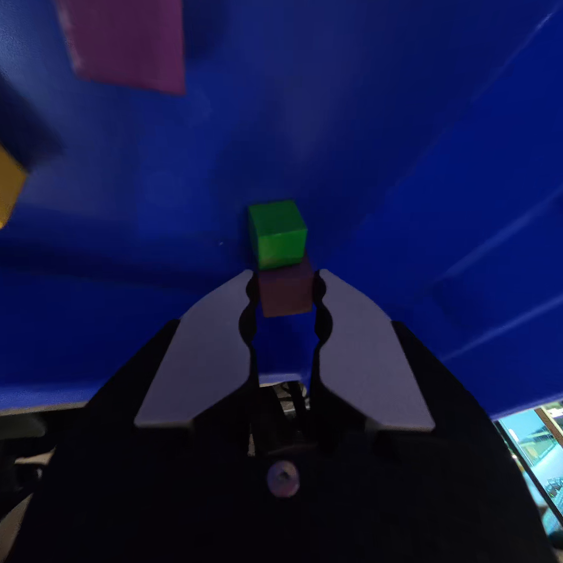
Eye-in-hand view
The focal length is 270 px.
### Does the camera see the spot at pixel (124, 124) at a greater distance than the blue bin at (417, 146)?
No.

### From where this photo was taken, how far away is the purple cube at (286, 293)? I need it in cm. Roughly is fine.
12

### I need the actual distance from the purple cube at (286, 293) to the blue bin at (417, 146), not the on-screen one. I need it in cm. Roughly is fine.
9

### is the spot at pixel (193, 86) further away than 15 cm from cam
No.

### Give me the direct distance from the spot at pixel (364, 169) to the spot at pixel (243, 70). I need it in cm. Roughly is fine.
6

### Let me know the depth of the spot at pixel (364, 169). I need it in cm. Roughly is fine.
12

